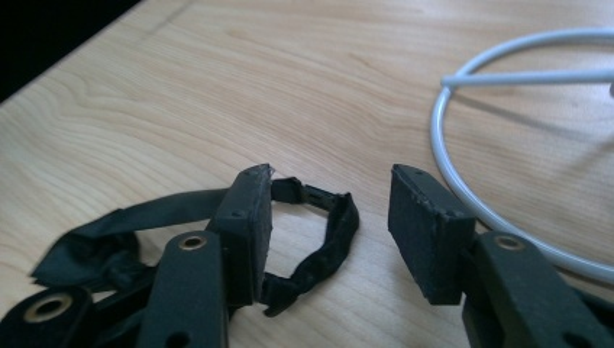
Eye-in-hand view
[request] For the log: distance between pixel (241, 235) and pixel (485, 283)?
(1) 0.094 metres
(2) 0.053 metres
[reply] 2
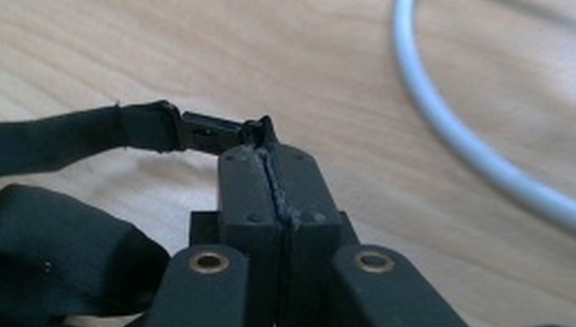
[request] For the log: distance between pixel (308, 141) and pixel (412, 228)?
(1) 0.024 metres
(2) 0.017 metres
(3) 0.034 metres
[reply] 3
